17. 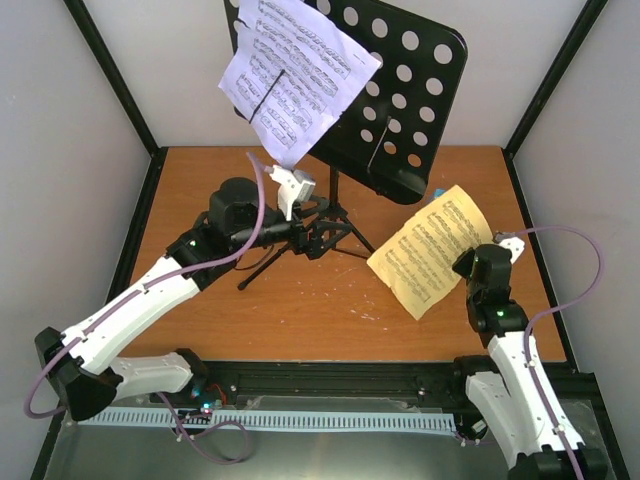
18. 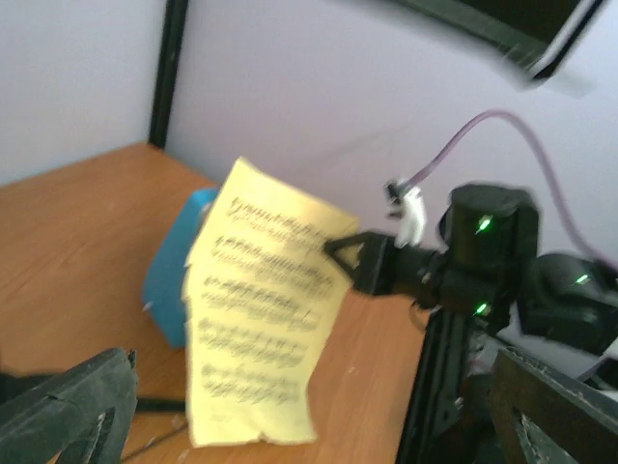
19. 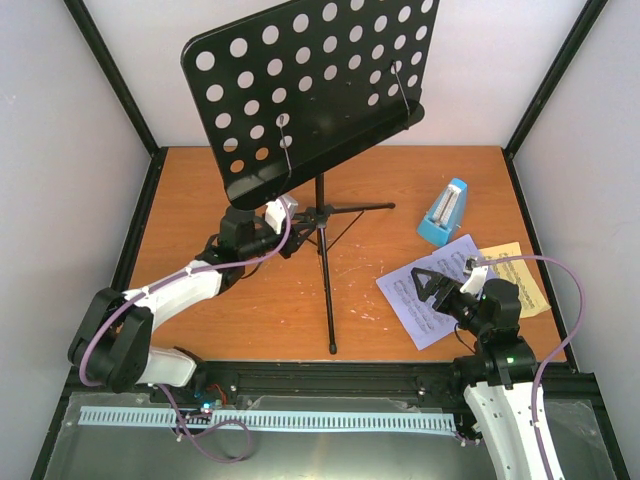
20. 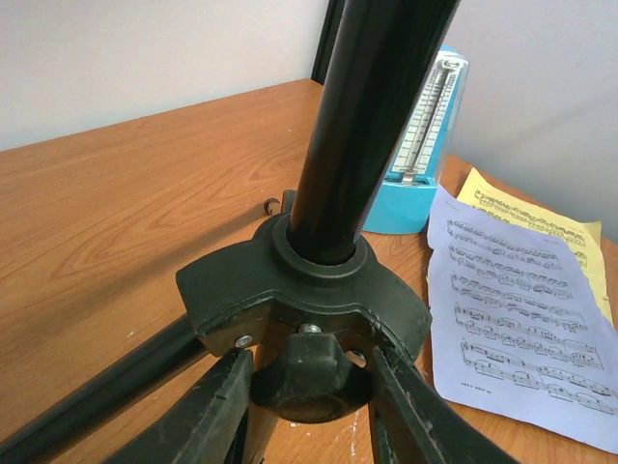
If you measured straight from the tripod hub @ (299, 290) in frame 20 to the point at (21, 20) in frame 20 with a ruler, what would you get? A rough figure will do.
45 cm
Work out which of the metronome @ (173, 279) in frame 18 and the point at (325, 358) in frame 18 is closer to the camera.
the metronome @ (173, 279) in frame 18
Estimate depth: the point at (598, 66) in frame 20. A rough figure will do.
53 cm
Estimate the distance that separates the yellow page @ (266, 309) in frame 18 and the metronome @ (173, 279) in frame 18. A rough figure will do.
13 cm
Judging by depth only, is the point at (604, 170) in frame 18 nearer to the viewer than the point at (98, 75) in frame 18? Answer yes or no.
yes
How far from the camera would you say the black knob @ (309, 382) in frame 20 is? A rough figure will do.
8 cm
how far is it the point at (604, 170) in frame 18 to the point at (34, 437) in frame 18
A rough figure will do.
70 cm
